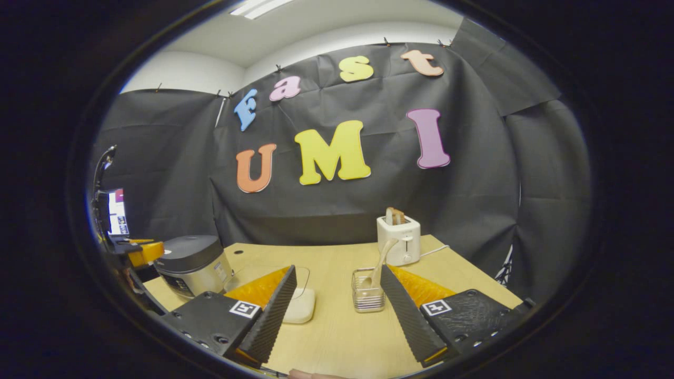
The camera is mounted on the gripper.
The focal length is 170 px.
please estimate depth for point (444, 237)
about 68.2 cm
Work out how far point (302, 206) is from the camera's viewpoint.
about 85.1 cm
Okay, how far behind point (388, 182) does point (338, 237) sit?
about 12.9 cm
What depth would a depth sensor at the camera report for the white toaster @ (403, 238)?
about 50.6 cm
